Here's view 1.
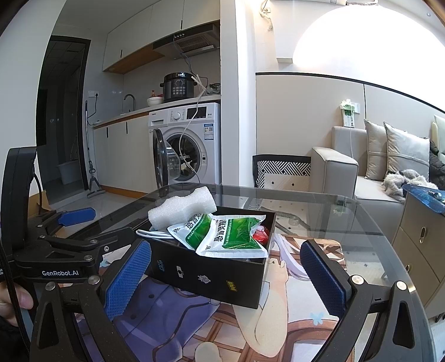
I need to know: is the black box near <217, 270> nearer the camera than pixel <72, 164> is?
Yes.

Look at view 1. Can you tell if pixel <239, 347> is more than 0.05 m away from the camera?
Yes.

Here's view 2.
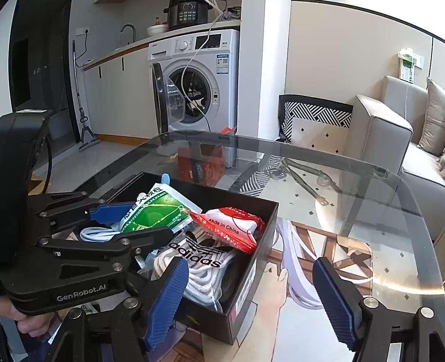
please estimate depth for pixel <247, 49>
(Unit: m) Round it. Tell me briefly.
0.92 m or so.

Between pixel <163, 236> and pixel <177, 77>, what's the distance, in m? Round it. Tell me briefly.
Around 1.20 m, point to point.

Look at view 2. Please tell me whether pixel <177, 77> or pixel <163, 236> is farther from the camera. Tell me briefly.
Probably pixel <177, 77>.

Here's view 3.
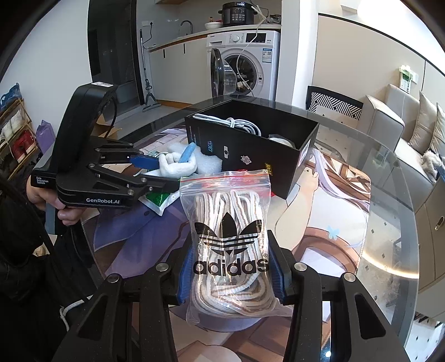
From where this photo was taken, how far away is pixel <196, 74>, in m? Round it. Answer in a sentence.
Pixel <196, 74> sits about 1.39 m away.

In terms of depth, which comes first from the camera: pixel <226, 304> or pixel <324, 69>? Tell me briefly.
Going with pixel <226, 304>.

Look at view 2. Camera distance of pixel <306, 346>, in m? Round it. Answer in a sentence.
I'd say 0.13 m.

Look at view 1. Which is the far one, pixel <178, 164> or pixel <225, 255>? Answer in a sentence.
Pixel <178, 164> sits farther back.

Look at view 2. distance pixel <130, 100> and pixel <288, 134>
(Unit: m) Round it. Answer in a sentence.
That's roughly 1.31 m.

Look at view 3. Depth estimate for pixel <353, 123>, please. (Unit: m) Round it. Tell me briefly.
1.16 m or so.

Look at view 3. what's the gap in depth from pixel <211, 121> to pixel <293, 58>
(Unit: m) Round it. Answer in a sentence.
I'd say 0.56 m.

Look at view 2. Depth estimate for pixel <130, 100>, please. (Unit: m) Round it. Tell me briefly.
Somewhere near 1.57 m.

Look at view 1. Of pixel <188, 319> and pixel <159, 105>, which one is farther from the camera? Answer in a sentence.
It would be pixel <159, 105>.

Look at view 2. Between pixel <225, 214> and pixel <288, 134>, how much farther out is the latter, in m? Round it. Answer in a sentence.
Pixel <288, 134> is 1.37 m farther back.

